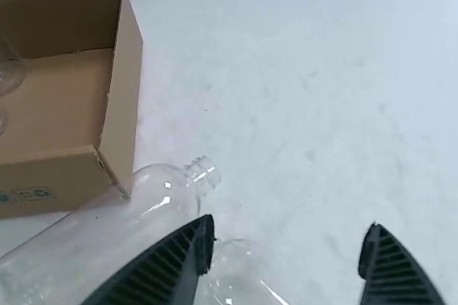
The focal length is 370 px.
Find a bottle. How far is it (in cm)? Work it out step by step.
Position in the image: (47, 276)
Opposite edges: (10, 302), (216, 170)
Span in pixels = √((216 − 10)² + (302 − 170)²) = 245 px
True span ≈ 13.3 cm
Depth = focal length × true span / span in pixels = 370 × 13.3 / 245 = 20.1 cm
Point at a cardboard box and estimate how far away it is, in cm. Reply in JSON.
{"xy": [81, 62], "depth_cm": 28.8}
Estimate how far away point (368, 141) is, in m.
0.23
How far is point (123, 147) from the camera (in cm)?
21.7
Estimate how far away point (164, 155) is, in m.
0.24
